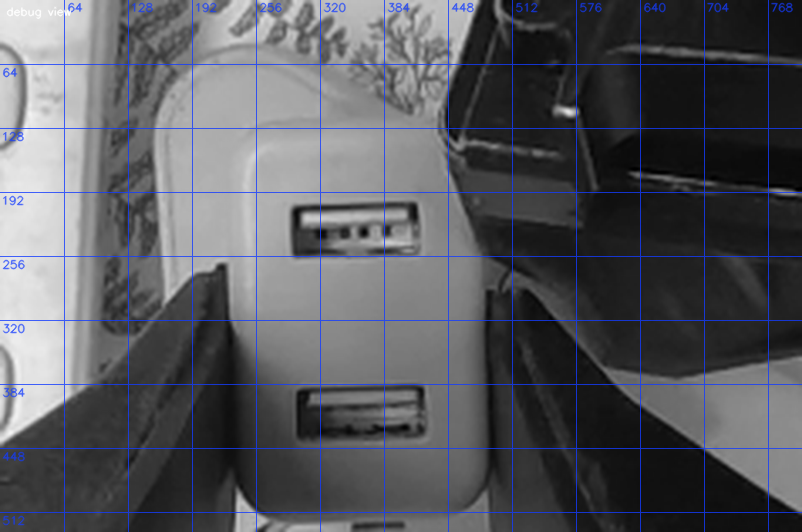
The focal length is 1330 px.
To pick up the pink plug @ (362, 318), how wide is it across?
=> 1.0 inches
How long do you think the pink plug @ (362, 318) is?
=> 1.6 inches
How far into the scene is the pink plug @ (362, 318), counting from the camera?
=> 5.1 inches
